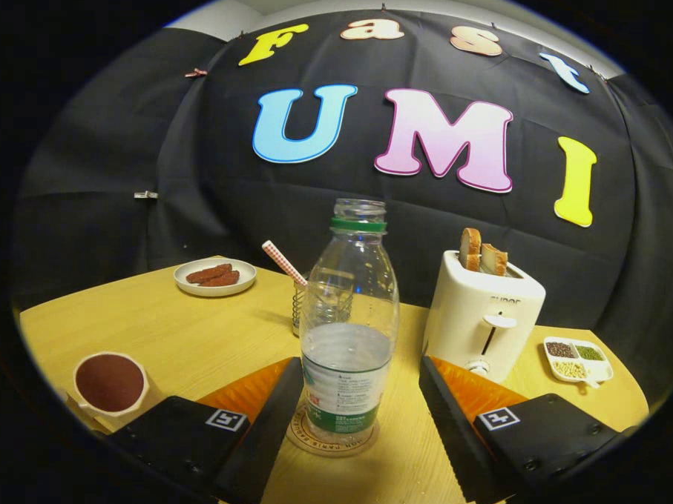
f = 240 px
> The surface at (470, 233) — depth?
28.4 cm
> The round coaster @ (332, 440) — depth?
13.5 cm
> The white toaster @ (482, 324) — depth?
20.6 cm
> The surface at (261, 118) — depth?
65.6 cm
